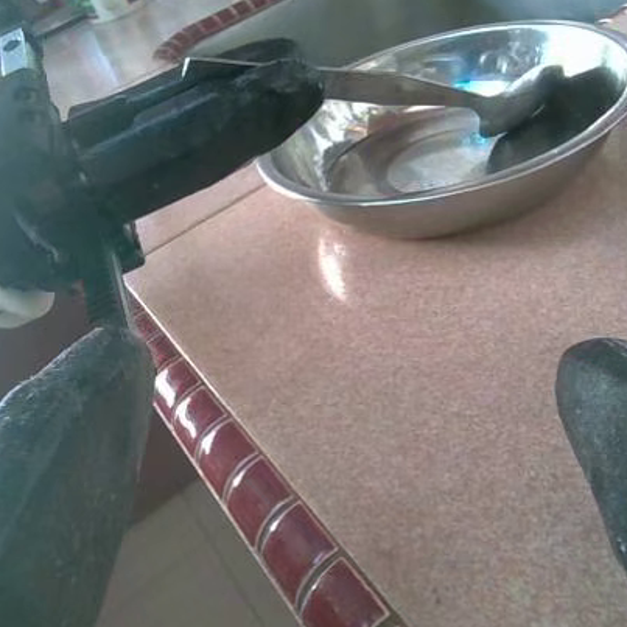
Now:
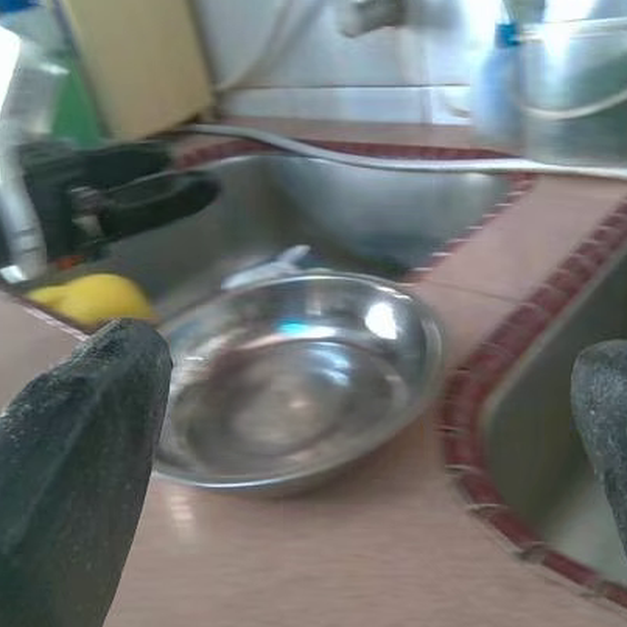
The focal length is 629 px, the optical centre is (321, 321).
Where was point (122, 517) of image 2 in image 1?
on the gripper
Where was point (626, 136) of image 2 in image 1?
out of view
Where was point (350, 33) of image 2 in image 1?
out of view
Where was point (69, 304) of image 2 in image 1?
hidden
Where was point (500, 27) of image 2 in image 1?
out of view
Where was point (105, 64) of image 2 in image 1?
out of view
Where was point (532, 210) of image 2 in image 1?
out of view
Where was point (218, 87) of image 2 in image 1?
out of view
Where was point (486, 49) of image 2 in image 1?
out of view
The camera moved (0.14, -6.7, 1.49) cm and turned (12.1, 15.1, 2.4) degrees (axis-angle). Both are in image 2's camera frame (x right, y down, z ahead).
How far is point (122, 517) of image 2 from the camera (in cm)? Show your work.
In image 1: it moves with the camera, so can't triangulate
Estimated depth: about 8.0 cm
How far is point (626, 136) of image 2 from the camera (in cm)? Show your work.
In image 1: out of view, so can't triangulate
Estimated depth: about 40.6 cm
